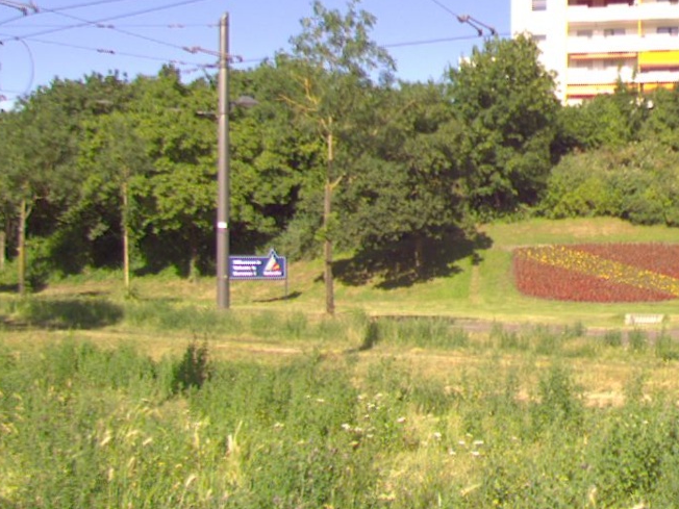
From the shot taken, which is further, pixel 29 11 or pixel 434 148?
pixel 434 148

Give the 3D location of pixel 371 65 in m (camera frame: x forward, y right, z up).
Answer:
(24.62, 0.77, 4.29)

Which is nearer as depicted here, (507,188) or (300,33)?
(300,33)

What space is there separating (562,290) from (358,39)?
2089cm

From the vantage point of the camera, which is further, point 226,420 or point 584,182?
point 584,182

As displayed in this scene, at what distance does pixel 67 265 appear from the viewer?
236 feet

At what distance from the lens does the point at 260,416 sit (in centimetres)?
824

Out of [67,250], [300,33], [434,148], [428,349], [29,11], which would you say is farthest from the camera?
[67,250]

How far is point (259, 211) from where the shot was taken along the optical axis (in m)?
62.9

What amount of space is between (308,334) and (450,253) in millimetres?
30297

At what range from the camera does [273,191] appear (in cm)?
5741

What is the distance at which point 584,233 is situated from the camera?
2023 inches

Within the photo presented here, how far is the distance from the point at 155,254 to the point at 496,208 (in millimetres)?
22292

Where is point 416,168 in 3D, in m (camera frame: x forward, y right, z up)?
(43.59, 3.22, 3.50)

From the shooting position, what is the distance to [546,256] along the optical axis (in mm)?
48808

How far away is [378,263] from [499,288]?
817 cm

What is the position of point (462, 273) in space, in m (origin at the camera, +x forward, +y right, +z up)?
(48.39, 5.75, -0.83)

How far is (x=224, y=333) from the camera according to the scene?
75.0ft

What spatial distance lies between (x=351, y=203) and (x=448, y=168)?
4368 millimetres

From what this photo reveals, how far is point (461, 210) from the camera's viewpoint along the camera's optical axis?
47.4 m

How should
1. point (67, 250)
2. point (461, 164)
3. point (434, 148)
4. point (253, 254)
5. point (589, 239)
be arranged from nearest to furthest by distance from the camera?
point (434, 148)
point (461, 164)
point (589, 239)
point (253, 254)
point (67, 250)

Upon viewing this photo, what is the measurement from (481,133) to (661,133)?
15.7m

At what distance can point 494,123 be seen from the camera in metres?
52.2
